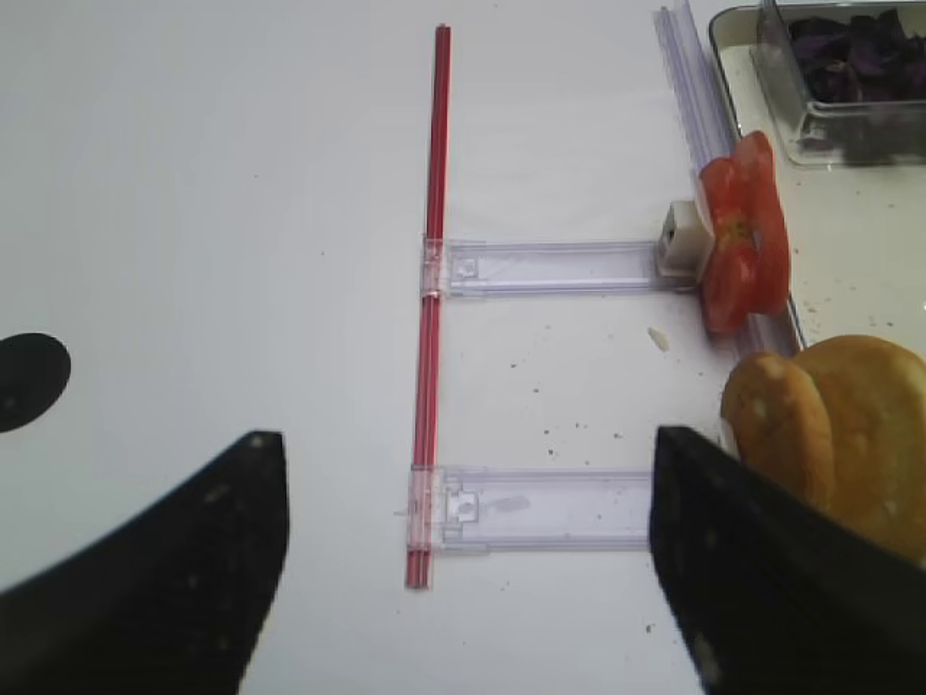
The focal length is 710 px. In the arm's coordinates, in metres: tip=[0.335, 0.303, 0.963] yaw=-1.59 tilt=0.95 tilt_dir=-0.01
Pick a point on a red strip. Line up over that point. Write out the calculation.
Red strip: pixel (428, 332)
Going straight down, the gripper lands at: (471, 657)
Offset right in the picture ~ -0.021 m
Offset up in the picture ~ 0.160 m
Picture right, in the arm's axes = (cos(yaw), sin(yaw)) = (cos(-1.59), sin(-1.59)) = (-0.019, -1.000)
Picture up, in the arm's axes = (-sin(yaw), cos(yaw)) = (1.000, -0.019)
Move = offset right * picture right + offset up * picture up = -0.021 * (-0.019, -1.000) + 0.160 * (1.000, -0.019) = (0.160, 0.018) m
Goal = tip + move = (0.335, 0.303) + (0.160, 0.018) = (0.495, 0.321) m
Distance to move = sqrt(0.160**2 + 0.018**2) = 0.161 m
Lined up before moving (within 0.02 m)? 0.161 >= 0.02, so no
